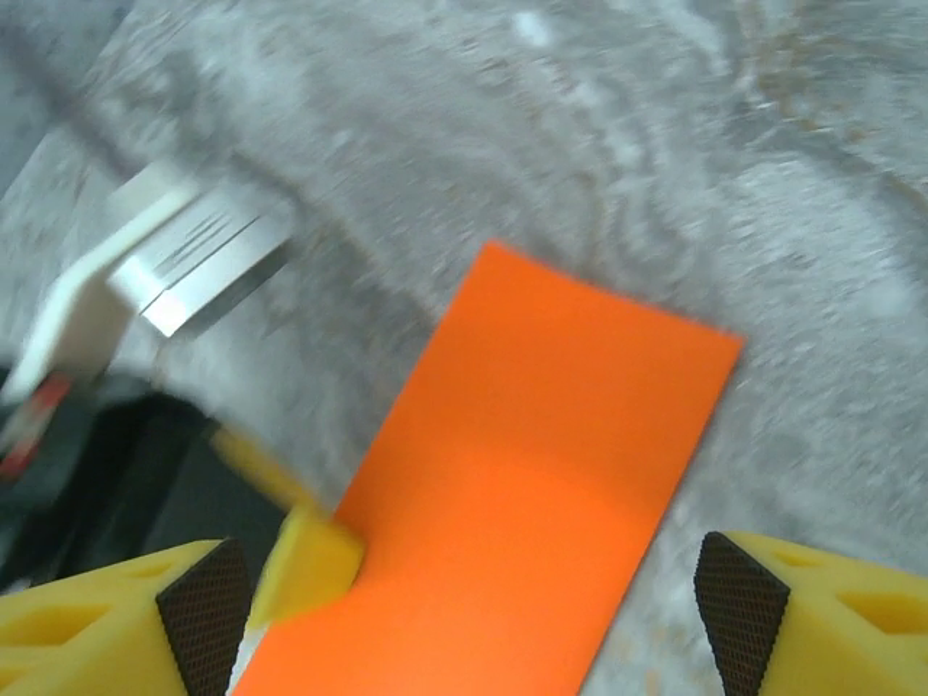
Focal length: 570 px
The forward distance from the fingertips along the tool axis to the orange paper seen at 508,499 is 0.08 metres.
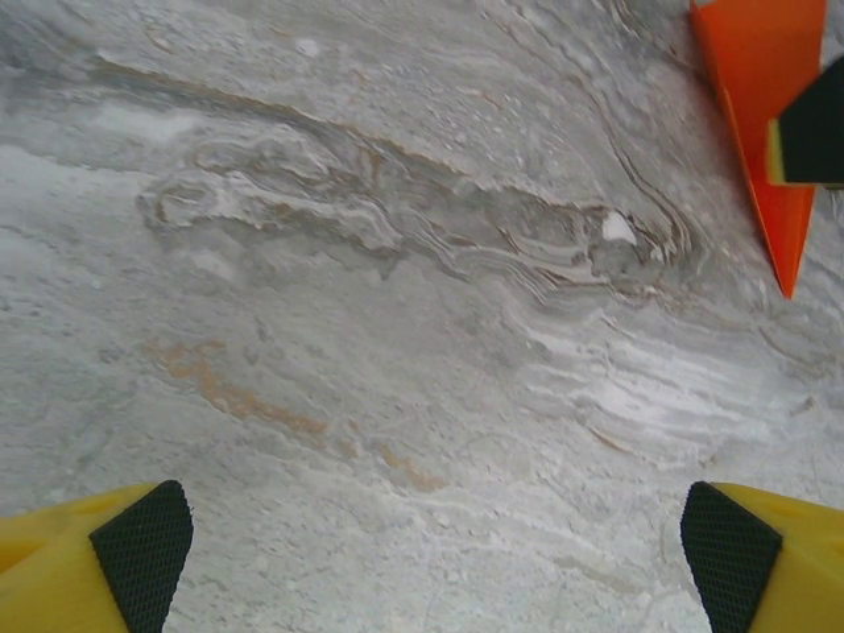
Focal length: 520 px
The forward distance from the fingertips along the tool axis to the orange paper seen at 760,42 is 0.29 metres.
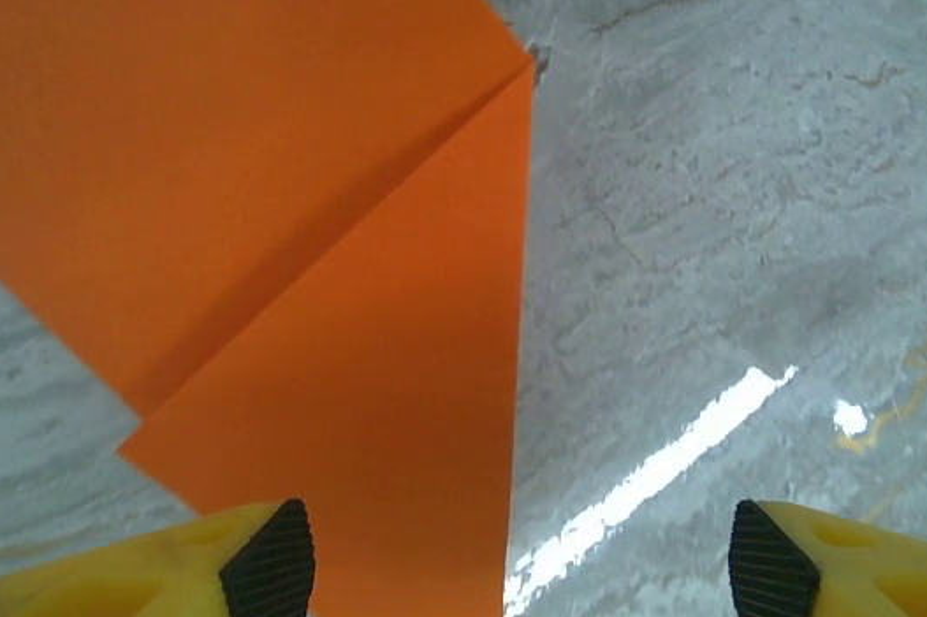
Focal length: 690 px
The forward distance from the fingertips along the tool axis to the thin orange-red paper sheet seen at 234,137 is 0.03 metres.
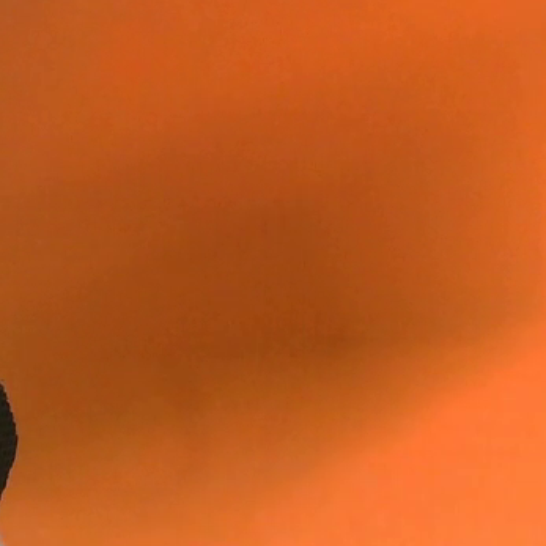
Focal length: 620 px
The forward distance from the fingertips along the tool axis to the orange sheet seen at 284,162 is 0.07 metres.
